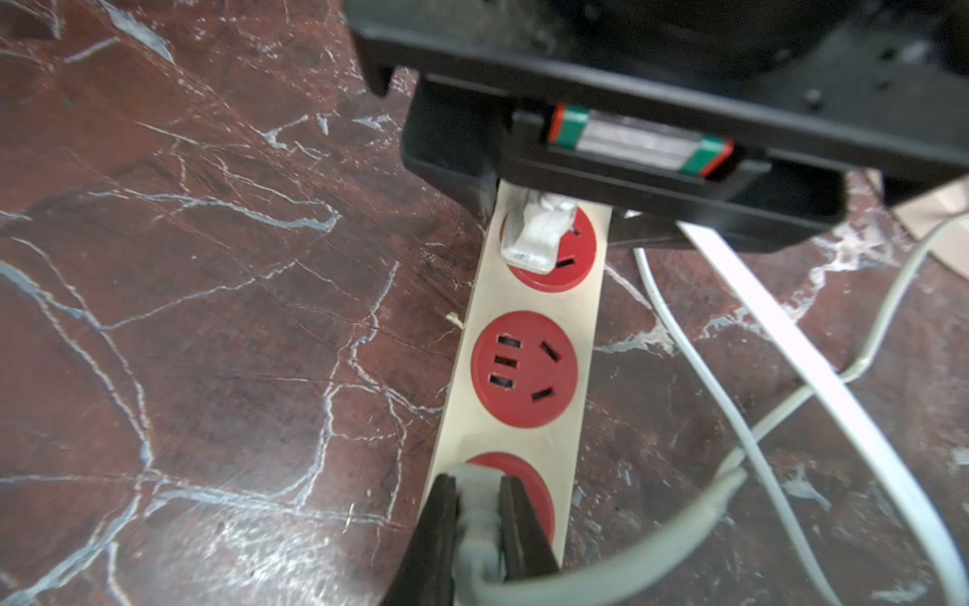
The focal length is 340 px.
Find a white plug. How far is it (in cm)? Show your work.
Position in the image: (535, 236)
Edge pixels: (504, 219), (561, 238)
Size in the image = √((561 − 504)² + (238 − 219)²) = 60 px
Real size ≈ 2.1 cm
Distance from the camera = focal length × real size ÷ size in the image = 340 × 2.1 ÷ 60 = 11.9 cm
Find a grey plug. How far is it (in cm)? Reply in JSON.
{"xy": [475, 524], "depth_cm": 8.3}
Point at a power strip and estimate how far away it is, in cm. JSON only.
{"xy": [577, 314], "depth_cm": 12.3}
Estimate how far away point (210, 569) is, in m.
0.116
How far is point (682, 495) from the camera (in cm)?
14.9
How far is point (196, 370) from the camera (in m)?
0.127
